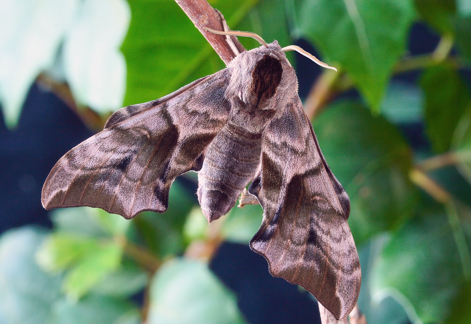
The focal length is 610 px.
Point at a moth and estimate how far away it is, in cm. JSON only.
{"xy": [225, 163], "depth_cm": 10.4}
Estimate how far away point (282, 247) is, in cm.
9.9
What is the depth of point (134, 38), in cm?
13.4
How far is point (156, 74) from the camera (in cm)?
13.7
